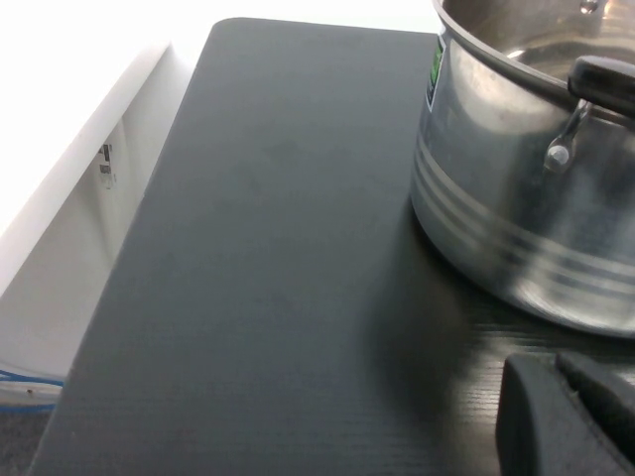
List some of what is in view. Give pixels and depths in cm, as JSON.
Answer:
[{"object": "pot", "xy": [527, 188], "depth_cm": 26.6}]

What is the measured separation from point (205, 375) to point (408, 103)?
303mm

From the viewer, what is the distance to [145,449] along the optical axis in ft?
0.75

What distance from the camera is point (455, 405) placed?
266mm

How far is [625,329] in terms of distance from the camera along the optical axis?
0.972 feet

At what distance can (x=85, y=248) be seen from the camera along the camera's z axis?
72.2 cm

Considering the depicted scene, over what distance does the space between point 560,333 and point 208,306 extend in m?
0.18

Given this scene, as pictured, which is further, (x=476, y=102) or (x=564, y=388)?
(x=476, y=102)

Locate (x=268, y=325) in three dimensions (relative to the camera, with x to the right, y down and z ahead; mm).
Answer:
(-22, 35, 284)

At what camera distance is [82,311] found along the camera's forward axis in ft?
2.58

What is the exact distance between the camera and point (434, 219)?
0.33m

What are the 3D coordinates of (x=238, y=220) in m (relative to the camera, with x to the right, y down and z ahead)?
(-0.043, -0.017, 0.339)

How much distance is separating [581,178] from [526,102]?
39mm

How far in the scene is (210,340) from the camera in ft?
0.90

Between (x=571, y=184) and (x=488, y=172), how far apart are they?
0.04 m

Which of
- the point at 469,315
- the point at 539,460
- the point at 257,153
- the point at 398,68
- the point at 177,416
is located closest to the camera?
the point at 539,460

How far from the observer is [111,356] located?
25.9 centimetres

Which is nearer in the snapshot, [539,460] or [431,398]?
[539,460]
